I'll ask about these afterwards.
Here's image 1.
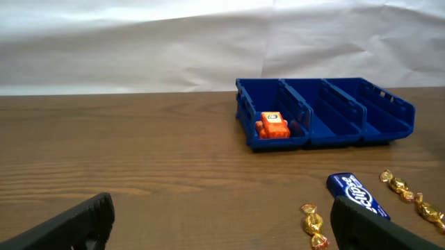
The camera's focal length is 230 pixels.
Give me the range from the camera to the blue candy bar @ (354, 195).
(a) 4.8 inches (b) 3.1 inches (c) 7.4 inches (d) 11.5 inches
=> (d)
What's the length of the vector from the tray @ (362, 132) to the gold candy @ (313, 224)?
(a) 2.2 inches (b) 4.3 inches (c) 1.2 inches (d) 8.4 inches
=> (d)
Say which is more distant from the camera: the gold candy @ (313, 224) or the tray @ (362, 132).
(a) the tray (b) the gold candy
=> (a)
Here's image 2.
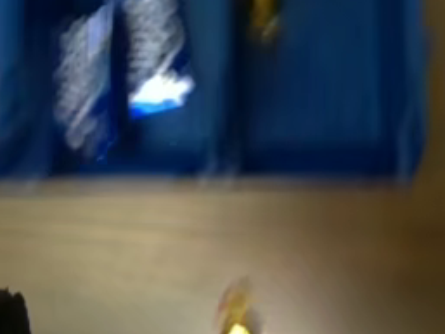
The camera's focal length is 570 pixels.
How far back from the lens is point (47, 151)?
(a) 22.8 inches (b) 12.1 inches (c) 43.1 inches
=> (b)
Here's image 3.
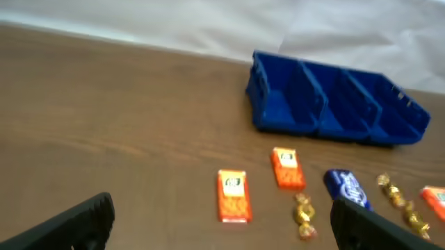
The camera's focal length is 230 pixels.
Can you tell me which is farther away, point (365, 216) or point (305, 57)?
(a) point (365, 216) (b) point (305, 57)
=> (b)
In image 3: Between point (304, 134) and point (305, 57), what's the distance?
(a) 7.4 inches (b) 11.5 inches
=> (b)
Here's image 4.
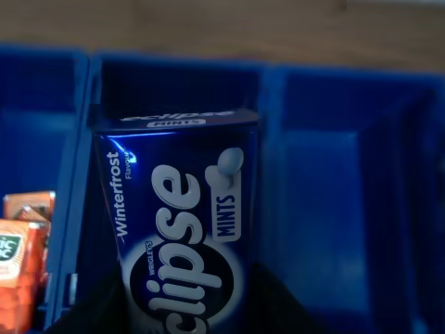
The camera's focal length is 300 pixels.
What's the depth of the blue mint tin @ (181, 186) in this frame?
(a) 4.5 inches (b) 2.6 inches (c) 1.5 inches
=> (b)
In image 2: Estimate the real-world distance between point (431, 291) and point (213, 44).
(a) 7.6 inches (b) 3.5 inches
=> (a)
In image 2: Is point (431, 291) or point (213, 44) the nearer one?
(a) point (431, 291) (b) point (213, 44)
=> (b)
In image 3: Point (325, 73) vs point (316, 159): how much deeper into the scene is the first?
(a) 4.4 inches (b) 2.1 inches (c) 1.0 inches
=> (a)
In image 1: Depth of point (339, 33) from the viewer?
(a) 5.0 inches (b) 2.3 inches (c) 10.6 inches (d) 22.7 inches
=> (d)
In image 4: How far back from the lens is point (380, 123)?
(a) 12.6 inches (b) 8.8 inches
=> (b)
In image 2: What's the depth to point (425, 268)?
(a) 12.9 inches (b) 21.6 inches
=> (a)
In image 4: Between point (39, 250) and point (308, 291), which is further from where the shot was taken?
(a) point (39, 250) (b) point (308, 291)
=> (b)
